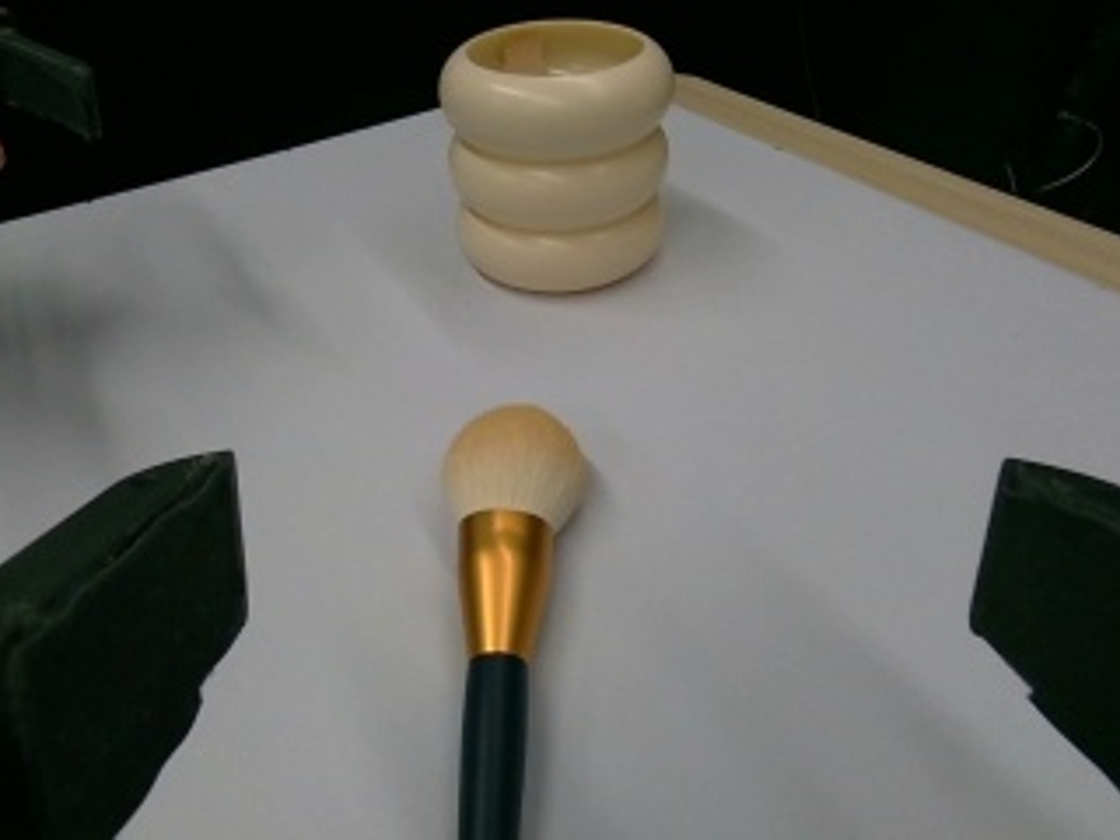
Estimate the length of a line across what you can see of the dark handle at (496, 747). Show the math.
Physical size ≈ 1.5 cm
Edges: (465, 746), (524, 749)
Apparent size = √((524 - 465)² + (749 - 746)²) = 59 px
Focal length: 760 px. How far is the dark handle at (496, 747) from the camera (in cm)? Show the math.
Distance = focal length × physical size / apparent size = 760 × 1.5 / 59 = 19.3 cm
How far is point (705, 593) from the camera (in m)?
0.23
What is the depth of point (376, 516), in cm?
26.5
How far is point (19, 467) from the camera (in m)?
0.29
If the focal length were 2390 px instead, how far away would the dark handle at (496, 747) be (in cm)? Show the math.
Distance = focal length × physical size / apparent size = 2390 × 1.5 / 59 = 60.8 cm
